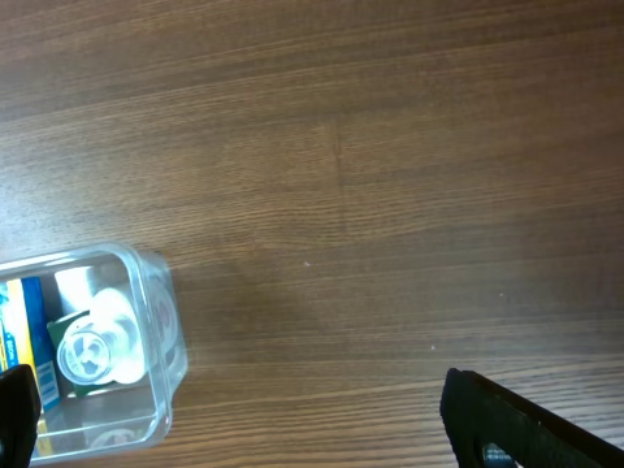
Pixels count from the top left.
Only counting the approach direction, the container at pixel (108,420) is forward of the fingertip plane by 0.179 meters.
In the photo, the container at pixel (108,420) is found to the left of the gripper.
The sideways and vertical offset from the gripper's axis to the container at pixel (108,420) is 0.119 meters left and 0.215 meters down.
